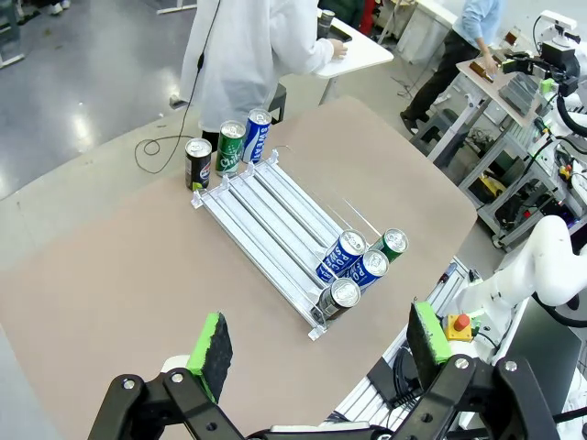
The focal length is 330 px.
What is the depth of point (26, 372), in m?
0.408
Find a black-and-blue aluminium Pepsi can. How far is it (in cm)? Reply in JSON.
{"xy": [371, 266], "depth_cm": 56.0}
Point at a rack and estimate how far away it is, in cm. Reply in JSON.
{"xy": [286, 234], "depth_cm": 70.6}
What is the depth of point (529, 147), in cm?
176.7
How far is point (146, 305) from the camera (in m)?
0.550
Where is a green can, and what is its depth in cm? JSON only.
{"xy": [231, 141], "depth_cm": 64.9}
